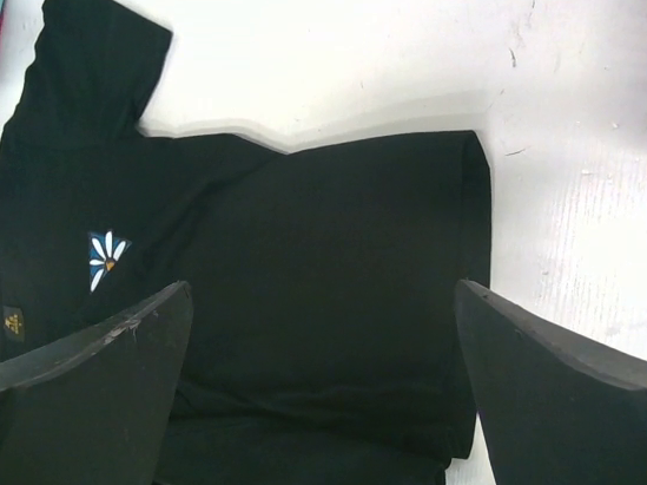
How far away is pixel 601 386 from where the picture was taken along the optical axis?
71mm

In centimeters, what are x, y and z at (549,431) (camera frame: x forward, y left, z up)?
(8.8, -4.4, -3.6)

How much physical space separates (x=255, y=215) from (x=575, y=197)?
0.839 feet

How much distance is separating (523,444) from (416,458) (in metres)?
0.253

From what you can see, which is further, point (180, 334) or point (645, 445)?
point (180, 334)

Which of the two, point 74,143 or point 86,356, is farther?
point 74,143

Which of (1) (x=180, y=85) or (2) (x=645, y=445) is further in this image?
(1) (x=180, y=85)

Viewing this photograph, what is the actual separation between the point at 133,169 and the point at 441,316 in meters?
0.335

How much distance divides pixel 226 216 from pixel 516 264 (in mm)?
250

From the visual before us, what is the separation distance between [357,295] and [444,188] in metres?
0.113

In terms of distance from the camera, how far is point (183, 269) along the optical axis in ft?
1.501

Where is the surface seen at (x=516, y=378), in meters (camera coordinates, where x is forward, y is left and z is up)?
(0.103, -0.043, -0.030)

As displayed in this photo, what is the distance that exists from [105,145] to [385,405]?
0.383m

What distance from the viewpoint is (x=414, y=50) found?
0.357 metres

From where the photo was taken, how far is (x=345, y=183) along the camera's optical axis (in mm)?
372

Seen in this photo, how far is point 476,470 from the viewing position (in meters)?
0.368

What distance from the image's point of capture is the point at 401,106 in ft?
1.198

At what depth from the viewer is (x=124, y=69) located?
18.52 inches

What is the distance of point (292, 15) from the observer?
0.395 metres

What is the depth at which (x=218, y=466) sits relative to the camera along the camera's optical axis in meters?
0.454

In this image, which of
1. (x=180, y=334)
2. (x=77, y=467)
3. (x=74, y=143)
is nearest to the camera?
(x=77, y=467)

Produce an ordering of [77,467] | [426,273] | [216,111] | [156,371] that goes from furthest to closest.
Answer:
[216,111]
[426,273]
[156,371]
[77,467]

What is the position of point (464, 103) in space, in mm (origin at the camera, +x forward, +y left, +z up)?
(346, -107, 106)
